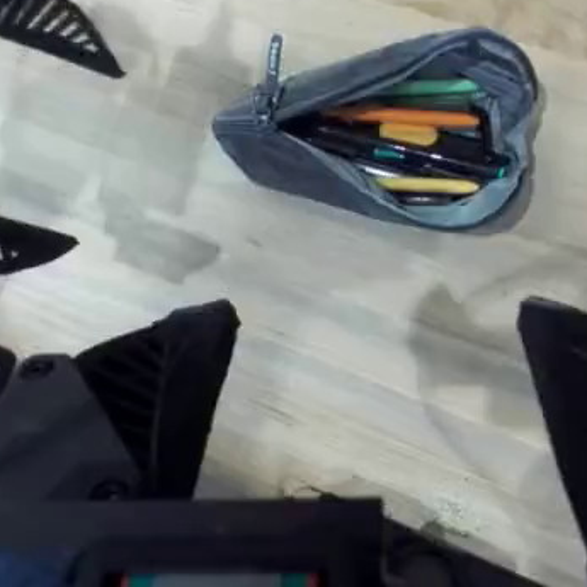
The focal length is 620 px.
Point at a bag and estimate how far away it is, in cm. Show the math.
Pixel: (291, 167)
Opposite edges: (213, 128), (533, 128)
Size in pixels = 533 - 213 = 320 px
True size ≈ 22.2 cm
Distance from the camera = focal length · true size / size in pixels = 620 · 22.2 / 320 = 43.0 cm
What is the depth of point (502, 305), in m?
0.470
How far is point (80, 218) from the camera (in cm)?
53.7
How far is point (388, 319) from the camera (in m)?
0.488
